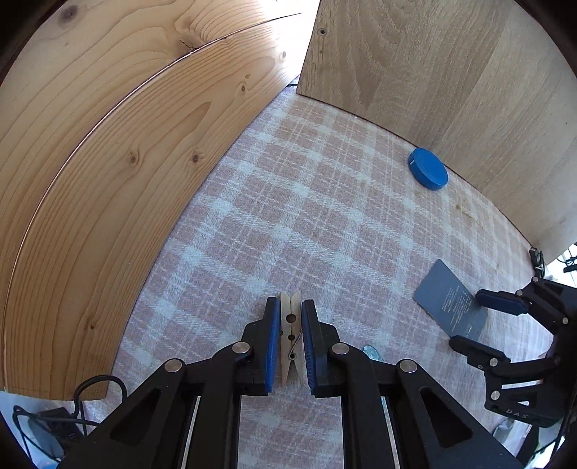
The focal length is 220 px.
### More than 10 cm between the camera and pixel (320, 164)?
yes

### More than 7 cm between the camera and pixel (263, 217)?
yes

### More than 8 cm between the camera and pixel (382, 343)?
yes

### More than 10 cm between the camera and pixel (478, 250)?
yes

